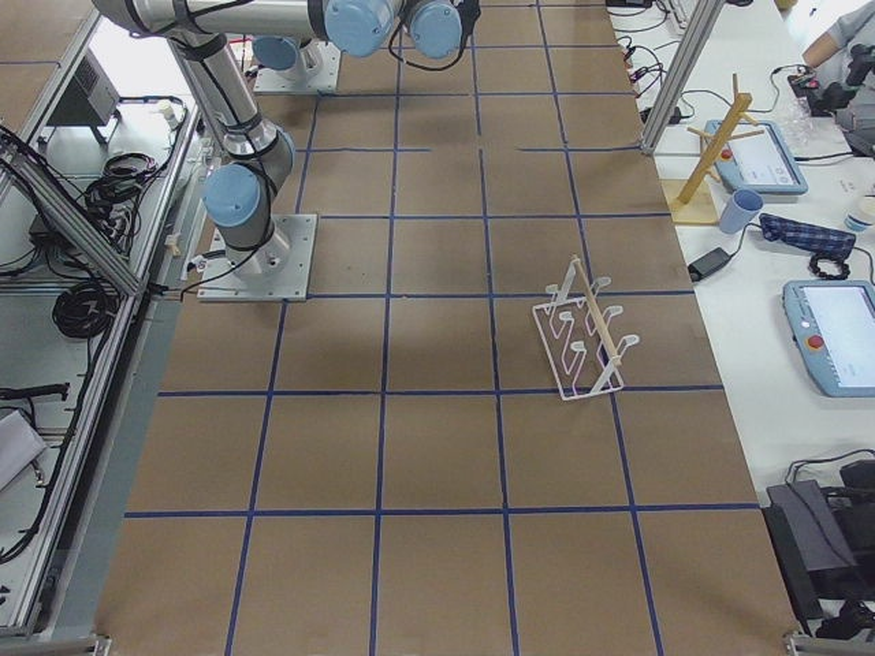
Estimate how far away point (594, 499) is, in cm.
95.1
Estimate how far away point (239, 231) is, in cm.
106.7
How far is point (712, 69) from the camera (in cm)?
172.3
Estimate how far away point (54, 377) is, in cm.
179.2
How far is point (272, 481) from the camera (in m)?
0.98
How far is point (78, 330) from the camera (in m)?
1.88
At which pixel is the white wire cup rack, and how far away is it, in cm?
(584, 361), 108.7 cm
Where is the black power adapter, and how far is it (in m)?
(699, 268), 1.280 m
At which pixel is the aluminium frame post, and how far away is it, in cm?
(667, 103), 126.8 cm
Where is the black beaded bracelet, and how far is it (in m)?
(845, 271), 1.294 m
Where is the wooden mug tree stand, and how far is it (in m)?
(697, 200), 1.402 m
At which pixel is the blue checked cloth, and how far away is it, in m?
(815, 238), 1.310 m
